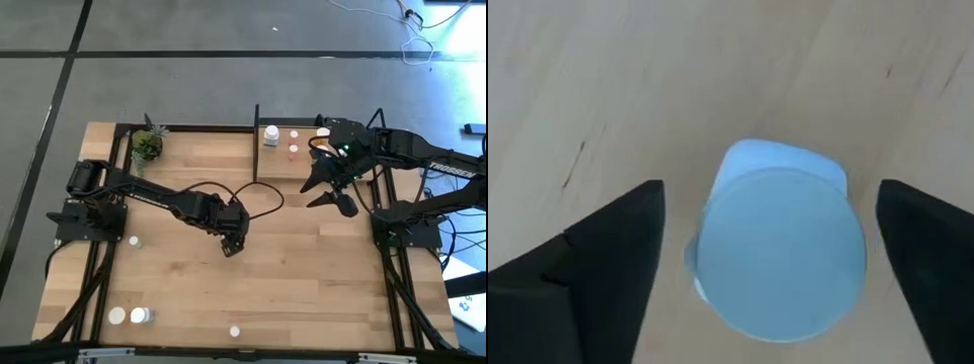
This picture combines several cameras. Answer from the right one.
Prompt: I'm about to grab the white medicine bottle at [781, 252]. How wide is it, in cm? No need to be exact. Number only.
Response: 4

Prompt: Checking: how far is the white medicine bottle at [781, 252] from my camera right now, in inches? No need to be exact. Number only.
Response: 4

